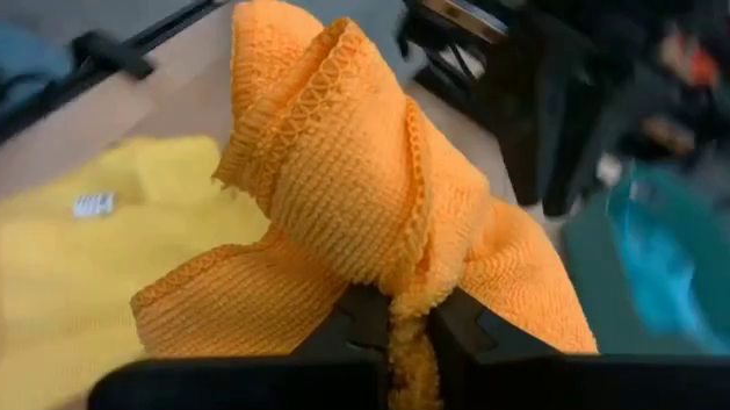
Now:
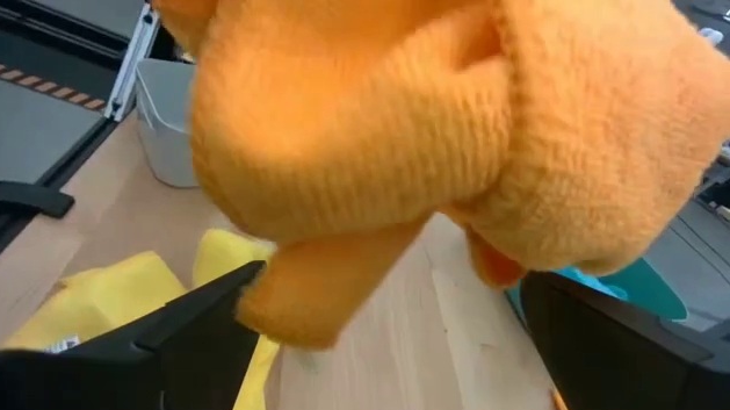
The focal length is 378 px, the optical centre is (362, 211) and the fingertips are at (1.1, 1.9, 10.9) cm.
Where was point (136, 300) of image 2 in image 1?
[177, 182]
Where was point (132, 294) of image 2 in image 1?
[175, 175]
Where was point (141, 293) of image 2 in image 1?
[183, 177]
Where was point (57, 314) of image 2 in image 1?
[103, 170]
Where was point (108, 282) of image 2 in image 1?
[156, 157]
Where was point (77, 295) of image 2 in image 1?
[125, 159]
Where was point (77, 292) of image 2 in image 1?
[126, 156]
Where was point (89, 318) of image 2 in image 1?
[131, 184]
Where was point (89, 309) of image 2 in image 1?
[133, 175]
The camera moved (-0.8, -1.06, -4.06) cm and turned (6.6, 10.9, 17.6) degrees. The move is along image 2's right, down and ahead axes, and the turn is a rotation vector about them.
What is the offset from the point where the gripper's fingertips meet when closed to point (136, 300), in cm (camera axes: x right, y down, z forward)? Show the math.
Match in image 1: (177, 182)
Lens distortion: small
Without the rotation = (177, 182) rotated by (-6.6, -10.9, -17.6) degrees = (84, 301)
Disparity in x = 84 - 136 = -52 px
Pixels from centre = 84 - 362 = -278 px
Depth = (focal length × move right - pixels from centre × move ahead) / disparity = (378 × (-0.8) - (-278) × (-4.06)) / (-52) = (-302.4 - 1128.68) / (-52) = -1431.08 / (-52) = 27.5 cm
Right of the camera ≈ -16.6 cm
Down from the camera ≈ 6.5 cm
From the fingertips = (right, down, depth) - fingertips = (-16.6, 6.5, 27.5) - (1.1, 1.9, 10.9) = (-17.7, 4.6, 16.6) cm
Between the fingers? no
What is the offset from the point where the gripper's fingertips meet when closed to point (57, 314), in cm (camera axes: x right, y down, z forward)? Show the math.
Match in image 1: (103, 170)
Lens distortion: small
Without the rotation = (103, 170) rotated by (-6.6, -10.9, -17.6) degrees = (-15, 317)
Disparity in x = -15 - 57 = -72 px
Pixels from centre = -15 - 362 = -377 px
Depth = (focal length × move right - pixels from centre × move ahead) / disparity = (378 × (-0.8) - (-377) × (-4.06)) / (-72) = (-302.4 - 1530.62) / (-72) = -1833.02 / (-72) = 25.5 cm
Right of the camera ≈ -20.9 cm
Down from the camera ≈ 7.0 cm
From the fingertips = (right, down, depth) - fingertips = (-20.9, 7.0, 25.5) - (1.1, 1.9, 10.9) = (-22.0, 5.1, 14.6) cm
Between the fingers? no
